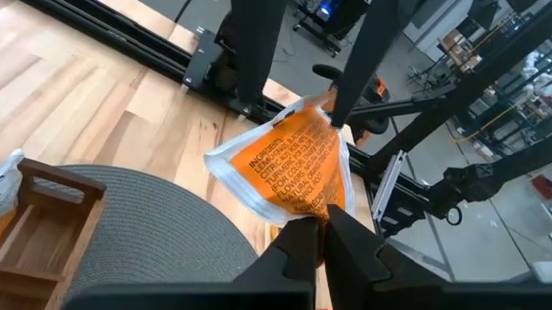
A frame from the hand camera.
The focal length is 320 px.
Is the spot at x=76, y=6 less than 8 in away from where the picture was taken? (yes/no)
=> no
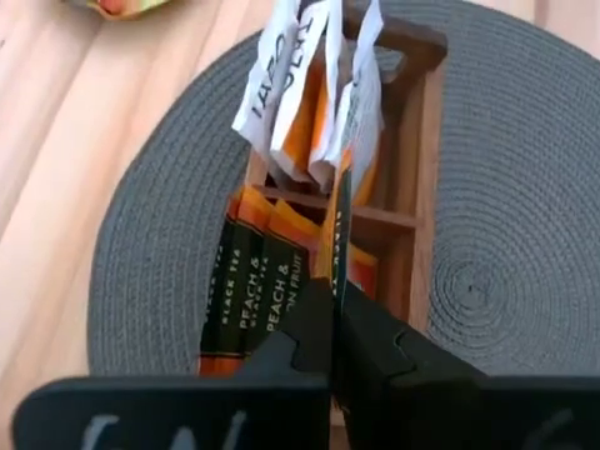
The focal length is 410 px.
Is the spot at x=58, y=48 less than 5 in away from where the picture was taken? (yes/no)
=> no
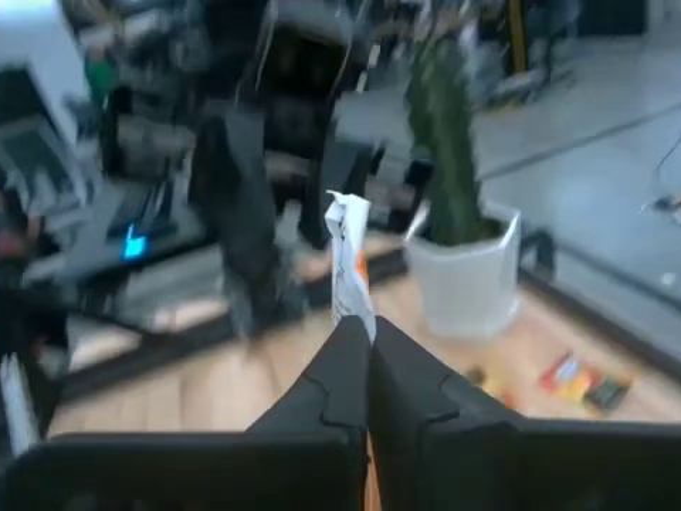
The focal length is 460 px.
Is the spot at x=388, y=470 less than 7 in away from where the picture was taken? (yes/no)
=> yes
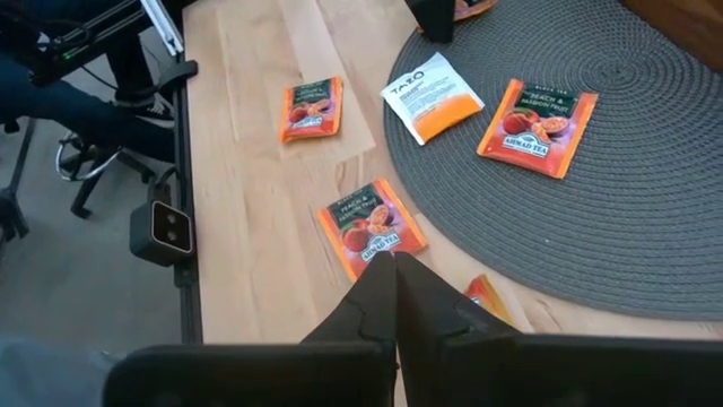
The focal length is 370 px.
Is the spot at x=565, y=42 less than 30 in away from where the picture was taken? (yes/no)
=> yes
